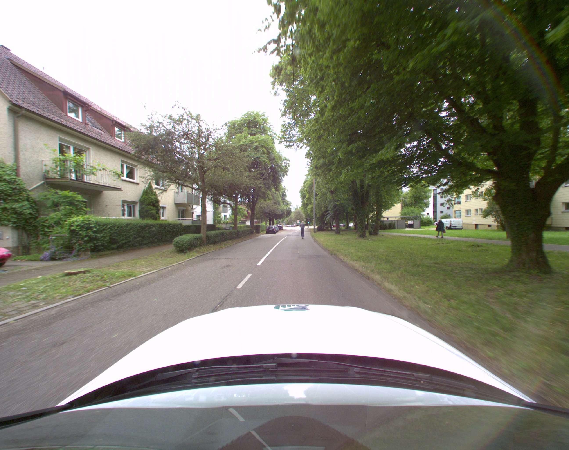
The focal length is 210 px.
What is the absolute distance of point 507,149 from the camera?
558 centimetres

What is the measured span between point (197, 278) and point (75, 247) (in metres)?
7.22

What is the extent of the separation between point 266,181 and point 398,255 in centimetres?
2215

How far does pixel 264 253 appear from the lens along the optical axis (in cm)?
1160

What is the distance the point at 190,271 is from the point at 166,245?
9.41 meters

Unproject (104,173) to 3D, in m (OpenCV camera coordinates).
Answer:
(-12.09, -3.28, 14.02)

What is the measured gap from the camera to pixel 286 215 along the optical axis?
6694 cm

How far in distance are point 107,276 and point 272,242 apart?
43.0 feet

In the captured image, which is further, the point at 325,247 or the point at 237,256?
the point at 325,247

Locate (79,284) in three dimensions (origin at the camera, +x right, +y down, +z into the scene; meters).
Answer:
(-5.08, 1.46, 5.18)

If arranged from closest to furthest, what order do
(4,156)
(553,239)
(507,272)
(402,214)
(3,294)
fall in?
1. (3,294)
2. (507,272)
3. (4,156)
4. (553,239)
5. (402,214)

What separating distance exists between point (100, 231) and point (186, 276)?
6.94 m

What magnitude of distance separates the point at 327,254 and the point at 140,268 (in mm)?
8044

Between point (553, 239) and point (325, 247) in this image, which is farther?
point (553, 239)

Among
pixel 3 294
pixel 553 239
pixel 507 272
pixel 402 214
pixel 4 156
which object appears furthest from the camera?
pixel 402 214

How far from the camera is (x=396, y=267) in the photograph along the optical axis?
6755mm

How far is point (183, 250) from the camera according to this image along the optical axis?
11.1 meters

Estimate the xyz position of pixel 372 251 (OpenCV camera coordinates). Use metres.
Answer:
(4.31, 1.40, 10.95)

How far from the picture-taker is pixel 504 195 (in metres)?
6.02

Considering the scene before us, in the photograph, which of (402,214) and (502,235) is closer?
(502,235)

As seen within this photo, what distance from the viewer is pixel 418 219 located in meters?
52.0

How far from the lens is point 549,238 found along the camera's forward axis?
1516cm

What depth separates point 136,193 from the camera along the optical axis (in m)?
17.0
